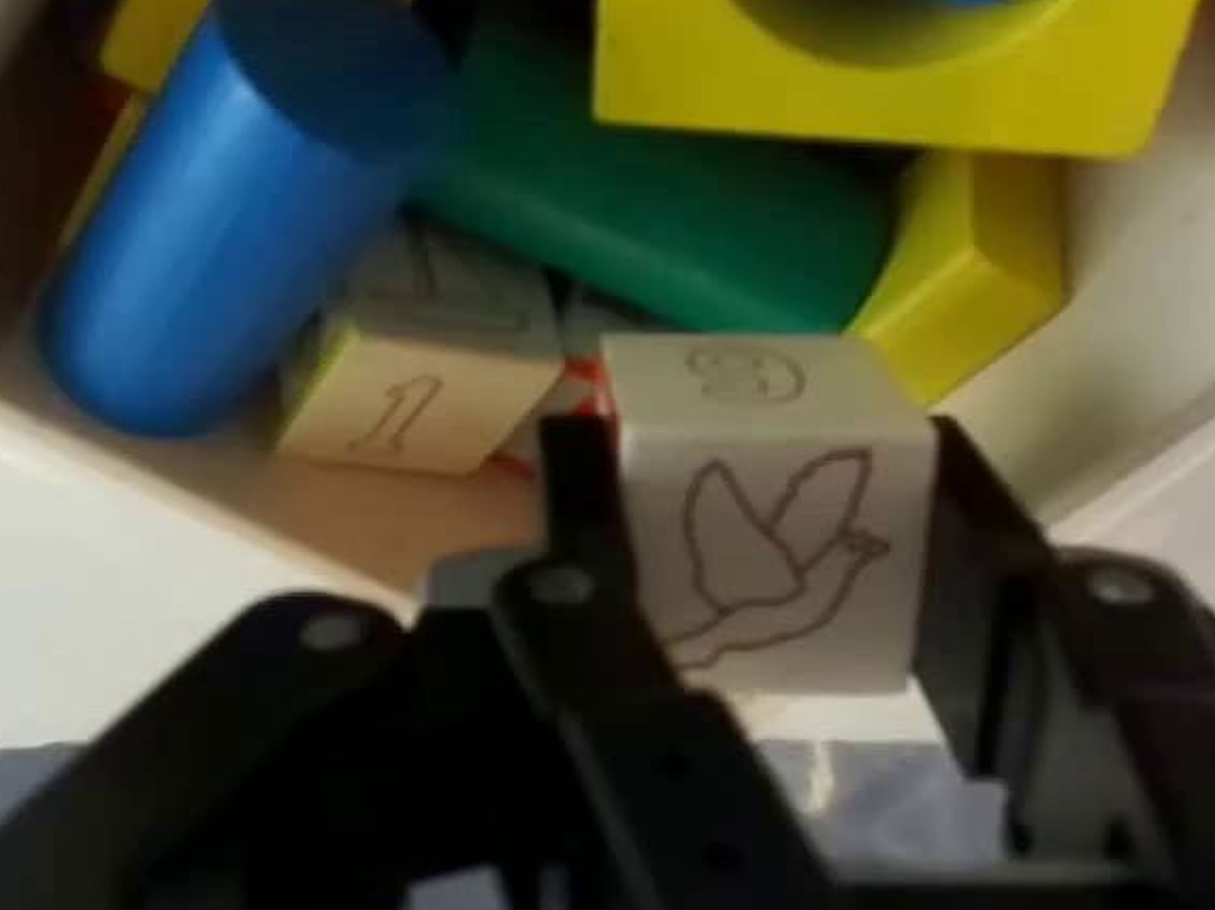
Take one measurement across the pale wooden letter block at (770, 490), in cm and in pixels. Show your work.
True span: about 3.7 cm
Edges: (770, 337), (770, 697)
Span in pixels = 697 - 337 = 360 px
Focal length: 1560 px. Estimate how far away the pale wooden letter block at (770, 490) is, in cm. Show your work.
Depth = focal length * true span / span in pixels = 1560 * 3.7 / 360 = 16.0 cm
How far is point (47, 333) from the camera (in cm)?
19.8
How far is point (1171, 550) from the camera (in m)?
0.260
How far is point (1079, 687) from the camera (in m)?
0.112
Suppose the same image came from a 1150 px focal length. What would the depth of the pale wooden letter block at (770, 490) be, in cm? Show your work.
Depth = focal length * true span / span in pixels = 1150 * 3.7 / 360 = 11.8 cm
